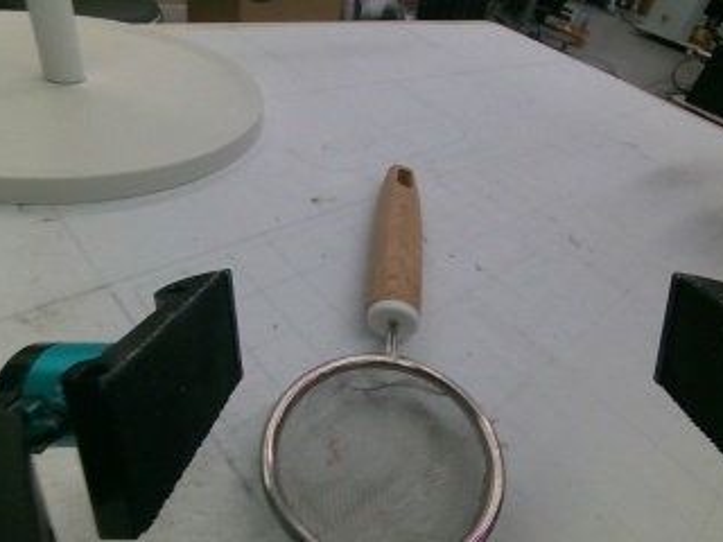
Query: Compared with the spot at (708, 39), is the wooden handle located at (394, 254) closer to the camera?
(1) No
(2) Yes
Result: (2)
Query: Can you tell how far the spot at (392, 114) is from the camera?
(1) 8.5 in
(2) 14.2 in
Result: (2)
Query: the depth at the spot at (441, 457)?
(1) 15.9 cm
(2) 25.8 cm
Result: (1)
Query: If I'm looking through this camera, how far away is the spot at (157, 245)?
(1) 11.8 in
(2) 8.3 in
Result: (2)
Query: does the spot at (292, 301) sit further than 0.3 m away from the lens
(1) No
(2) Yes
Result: (1)
